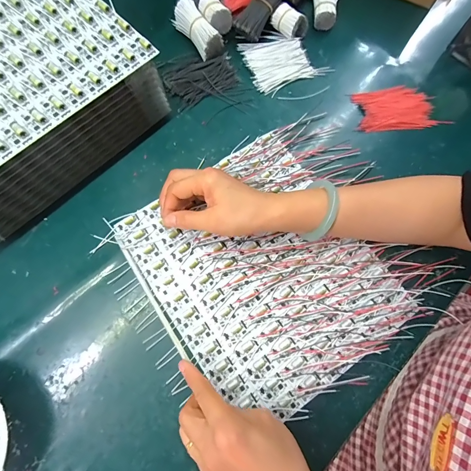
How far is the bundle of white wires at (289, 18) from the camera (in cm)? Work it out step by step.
Opposite edges: (274, 11), (306, 34)
Actual size ≈ 5.7 cm
Apparent size = √((306 - 274)² + (34 - 11)²) = 39 px
Focal length ≈ 300 px
Depth = focal length × actual size / apparent size = 300 × 5.7 / 39 = 43.8 cm
